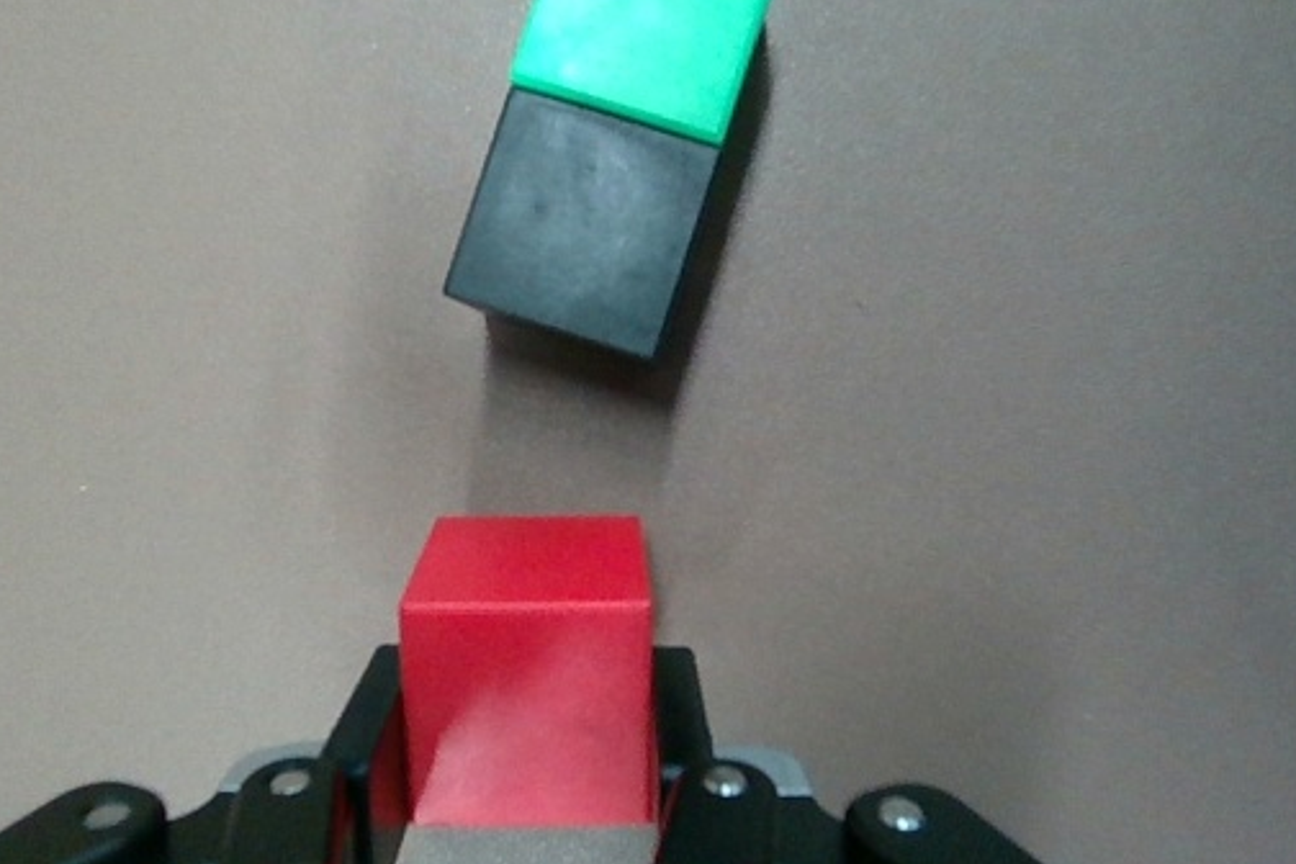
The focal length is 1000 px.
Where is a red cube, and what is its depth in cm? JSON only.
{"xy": [528, 641], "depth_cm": 13.6}
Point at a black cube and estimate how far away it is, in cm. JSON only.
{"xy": [582, 225], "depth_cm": 16.3}
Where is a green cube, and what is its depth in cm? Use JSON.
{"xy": [649, 3], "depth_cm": 16.2}
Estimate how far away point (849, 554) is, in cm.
18.8
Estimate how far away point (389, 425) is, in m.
0.198
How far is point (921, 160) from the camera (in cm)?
18.9
